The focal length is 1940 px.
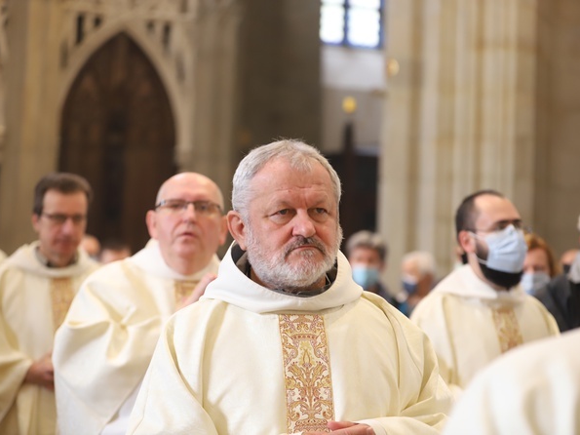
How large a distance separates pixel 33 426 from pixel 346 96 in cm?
2465

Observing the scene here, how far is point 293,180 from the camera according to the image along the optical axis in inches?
262

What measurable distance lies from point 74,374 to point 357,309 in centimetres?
235

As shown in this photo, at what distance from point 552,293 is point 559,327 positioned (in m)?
0.21

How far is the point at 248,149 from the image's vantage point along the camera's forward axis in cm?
3222

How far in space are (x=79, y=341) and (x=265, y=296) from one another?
2.45m

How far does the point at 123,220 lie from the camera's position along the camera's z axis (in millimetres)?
24517

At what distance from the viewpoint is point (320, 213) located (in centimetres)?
675

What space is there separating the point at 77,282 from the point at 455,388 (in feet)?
9.80

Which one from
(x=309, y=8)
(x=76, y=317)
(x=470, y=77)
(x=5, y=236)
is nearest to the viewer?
(x=76, y=317)

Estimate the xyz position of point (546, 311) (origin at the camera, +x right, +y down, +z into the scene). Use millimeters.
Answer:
(1373, 504, 10382)

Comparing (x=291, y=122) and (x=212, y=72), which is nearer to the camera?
(x=212, y=72)

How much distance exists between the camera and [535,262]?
13077 mm

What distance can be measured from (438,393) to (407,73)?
13860mm

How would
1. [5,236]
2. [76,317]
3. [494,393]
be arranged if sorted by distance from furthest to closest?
[5,236], [76,317], [494,393]

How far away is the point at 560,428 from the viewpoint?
3181 mm

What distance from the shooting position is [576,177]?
19.3m

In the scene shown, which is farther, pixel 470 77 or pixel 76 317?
pixel 470 77

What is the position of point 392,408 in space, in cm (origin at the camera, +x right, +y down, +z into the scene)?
(35, 66, 667)

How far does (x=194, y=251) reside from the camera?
379 inches

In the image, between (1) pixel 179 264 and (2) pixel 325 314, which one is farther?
(1) pixel 179 264

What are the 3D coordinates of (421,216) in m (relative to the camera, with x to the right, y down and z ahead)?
(1.36, -0.02, 20.09)

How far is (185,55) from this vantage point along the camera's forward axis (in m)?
24.8
